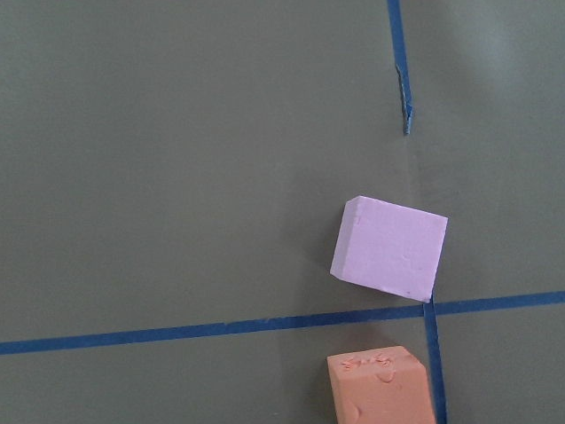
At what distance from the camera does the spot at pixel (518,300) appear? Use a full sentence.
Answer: In this image, the depth of the spot at pixel (518,300) is roughly 33.8 centimetres.
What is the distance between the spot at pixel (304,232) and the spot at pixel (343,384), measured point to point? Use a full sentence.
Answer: A string stretched from the spot at pixel (304,232) to the spot at pixel (343,384) would measure 11.9 centimetres.
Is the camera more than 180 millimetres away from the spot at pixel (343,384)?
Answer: yes
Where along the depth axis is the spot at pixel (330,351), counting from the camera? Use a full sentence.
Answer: The z-distance from the camera to the spot at pixel (330,351) is 33.5 centimetres.
